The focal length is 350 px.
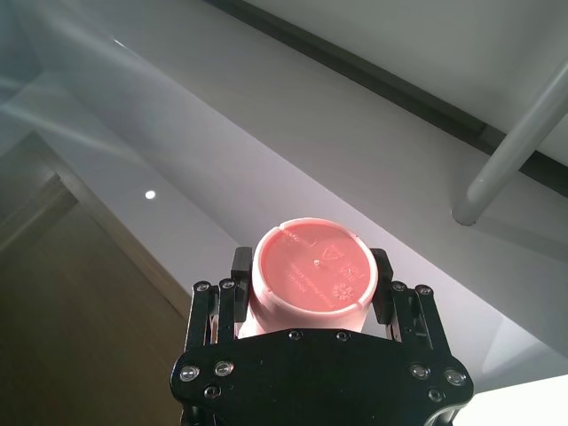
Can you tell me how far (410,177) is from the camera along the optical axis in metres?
0.748

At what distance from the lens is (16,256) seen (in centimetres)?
128.3

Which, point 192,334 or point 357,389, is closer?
point 357,389

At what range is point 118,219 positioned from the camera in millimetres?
1328

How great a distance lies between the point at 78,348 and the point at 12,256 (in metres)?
0.475

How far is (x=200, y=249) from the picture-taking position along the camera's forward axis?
124.4 centimetres

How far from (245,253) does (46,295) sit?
1337 mm

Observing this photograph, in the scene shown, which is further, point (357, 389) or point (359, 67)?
point (359, 67)

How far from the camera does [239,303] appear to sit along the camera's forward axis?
5.81 inches

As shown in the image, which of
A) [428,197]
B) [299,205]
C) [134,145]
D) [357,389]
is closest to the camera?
[357,389]

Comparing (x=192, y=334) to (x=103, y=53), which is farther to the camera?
(x=103, y=53)

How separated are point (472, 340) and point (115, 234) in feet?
3.902

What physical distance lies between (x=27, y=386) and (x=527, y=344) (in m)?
1.304

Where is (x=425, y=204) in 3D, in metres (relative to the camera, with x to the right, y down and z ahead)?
(0.281, -0.025, 0.703)

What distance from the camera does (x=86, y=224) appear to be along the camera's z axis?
52.79 inches

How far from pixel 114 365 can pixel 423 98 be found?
119.2 centimetres

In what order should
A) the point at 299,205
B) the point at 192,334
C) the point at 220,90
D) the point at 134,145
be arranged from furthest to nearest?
the point at 134,145 > the point at 220,90 > the point at 299,205 > the point at 192,334

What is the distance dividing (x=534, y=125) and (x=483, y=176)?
0.387ft

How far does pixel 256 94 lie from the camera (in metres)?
0.896

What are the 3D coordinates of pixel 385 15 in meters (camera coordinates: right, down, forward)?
(0.228, -0.461, 0.795)

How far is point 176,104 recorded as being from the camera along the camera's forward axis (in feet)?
3.209

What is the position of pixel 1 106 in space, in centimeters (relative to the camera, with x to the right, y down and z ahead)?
(-136.9, -53.2, 166.6)

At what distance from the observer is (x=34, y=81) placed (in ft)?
5.689
